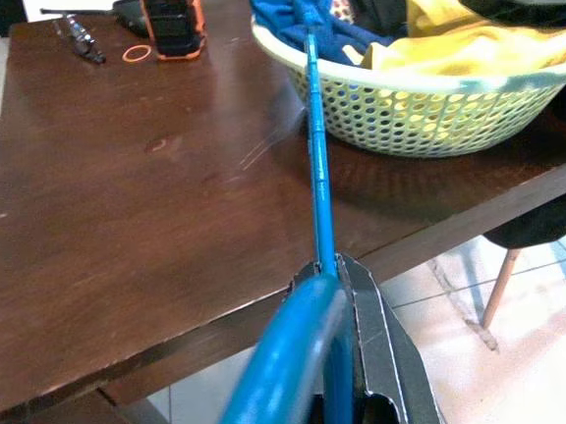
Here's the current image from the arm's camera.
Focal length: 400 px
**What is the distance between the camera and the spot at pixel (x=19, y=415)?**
7.8 in

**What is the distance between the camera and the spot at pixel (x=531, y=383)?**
30.8 in

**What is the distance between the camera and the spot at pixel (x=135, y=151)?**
13.4 in

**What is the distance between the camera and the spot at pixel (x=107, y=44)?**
20.5 in

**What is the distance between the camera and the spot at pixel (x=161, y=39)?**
18.3 in

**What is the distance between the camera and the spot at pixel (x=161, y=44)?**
18.4 in

